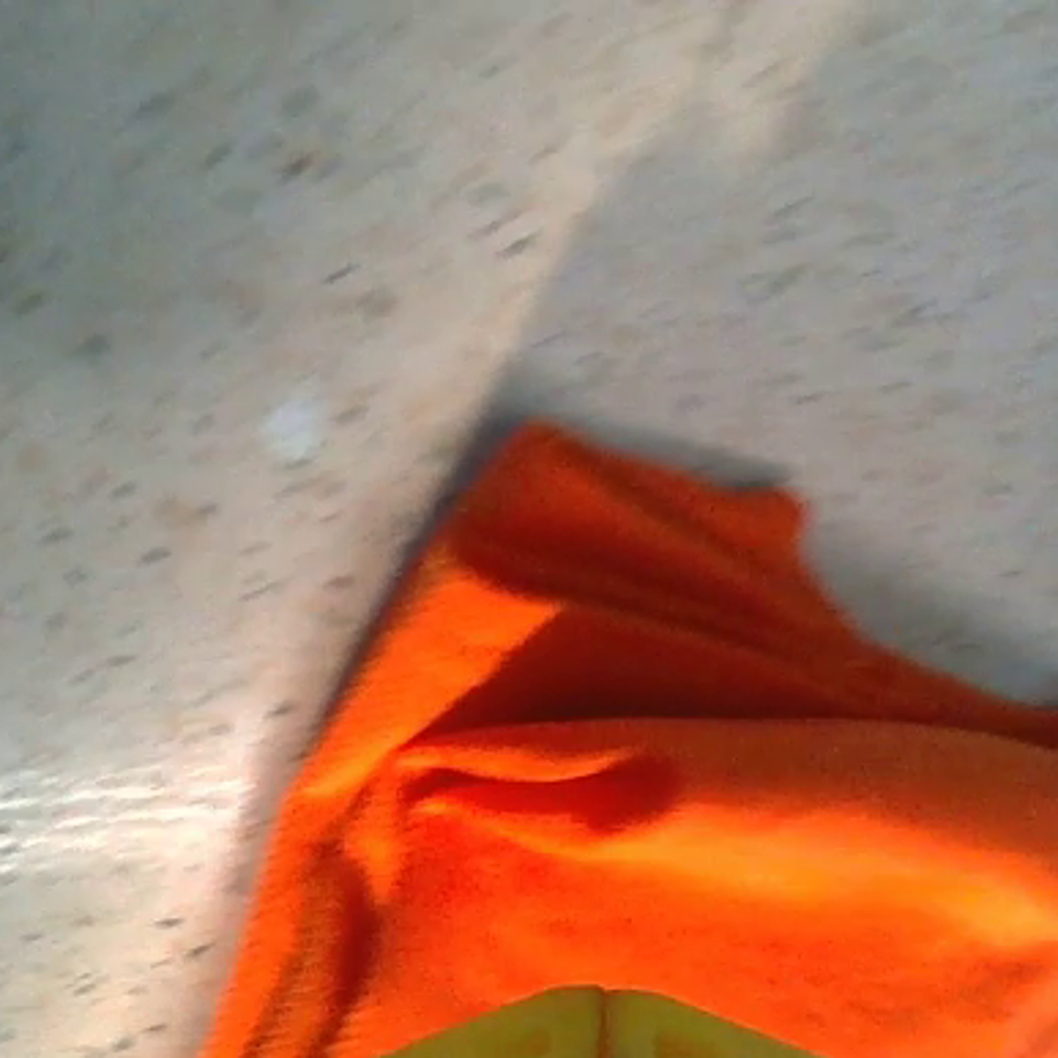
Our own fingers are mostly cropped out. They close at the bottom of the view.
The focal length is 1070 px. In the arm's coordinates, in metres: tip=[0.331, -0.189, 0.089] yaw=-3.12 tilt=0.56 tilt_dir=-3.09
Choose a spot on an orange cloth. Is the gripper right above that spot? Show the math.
Orange cloth: at (616, 758)
Where the gripper would land: (323, 699)
Gap right in the image: about 0.036 m
Gap up in the image: about -0.011 m
Image right, in the arm's axes = (cos(yaw), sin(yaw)) = (cos(-3.12), sin(-3.12)) = (-1.000, -0.022)
Image up, in the arm's axes = (-sin(yaw), cos(yaw)) = (0.022, -1.000)
Move = gap right * image right + gap up * image up = 0.036 * (-1.000, -0.022) + (-0.011) * (0.022, -1.000) = (-0.036, 0.010) m
Target = tip + move = (0.331, -0.189) + (-0.036, 0.010) = (0.295, -0.179) m
Distance to move = sqrt((-0.036)^2 + 0.010^2) = 0.037 m
Lined up (within 0.02 m)? 0.037 >= 0.02, so no
